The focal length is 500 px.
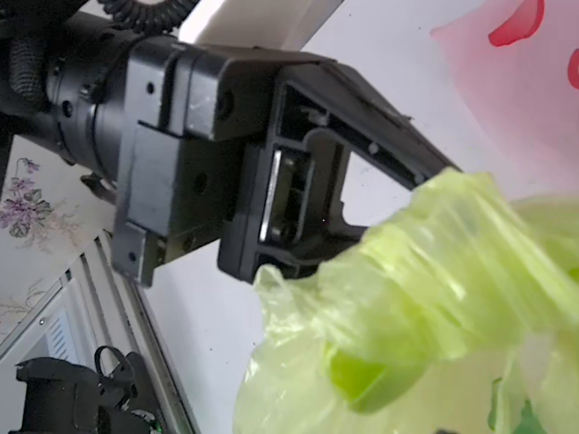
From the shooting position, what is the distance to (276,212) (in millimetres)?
154

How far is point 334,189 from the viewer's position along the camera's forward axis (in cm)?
16.0

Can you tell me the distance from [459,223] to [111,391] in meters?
0.520

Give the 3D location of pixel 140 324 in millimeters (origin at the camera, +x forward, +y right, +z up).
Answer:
(595, -170, -113)

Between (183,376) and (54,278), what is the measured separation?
0.309 metres

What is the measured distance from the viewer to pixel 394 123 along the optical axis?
149mm

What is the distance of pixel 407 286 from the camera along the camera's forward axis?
0.098m

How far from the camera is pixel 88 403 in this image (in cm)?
43.1

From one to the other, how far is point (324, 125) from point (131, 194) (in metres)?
0.057

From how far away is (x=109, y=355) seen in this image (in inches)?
23.15

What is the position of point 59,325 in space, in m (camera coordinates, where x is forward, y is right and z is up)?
(0.681, -0.300, -0.130)

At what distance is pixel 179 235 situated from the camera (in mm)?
146

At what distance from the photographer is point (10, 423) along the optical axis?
0.381 meters

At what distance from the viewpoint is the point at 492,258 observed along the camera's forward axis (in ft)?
0.314

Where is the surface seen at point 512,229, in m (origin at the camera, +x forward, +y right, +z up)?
(0.095, 0.043, -0.002)
